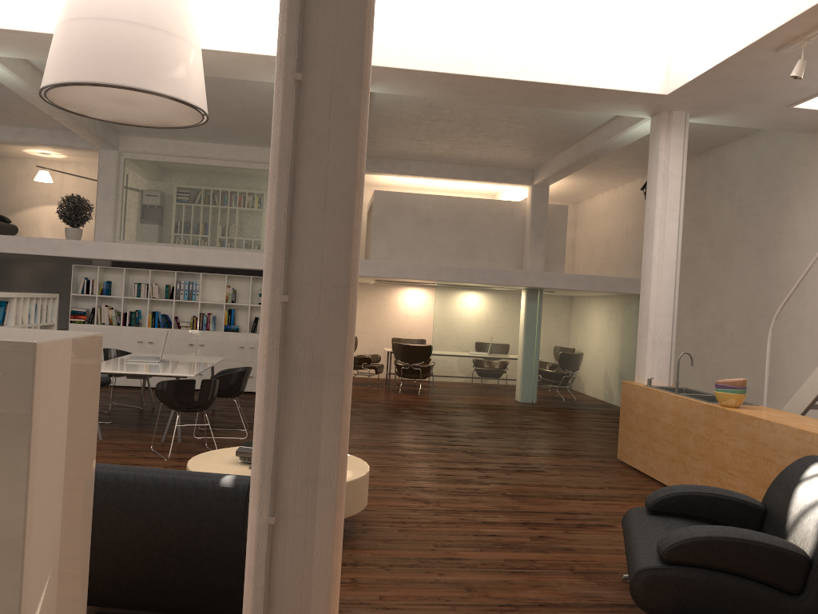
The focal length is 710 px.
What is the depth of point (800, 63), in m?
7.104
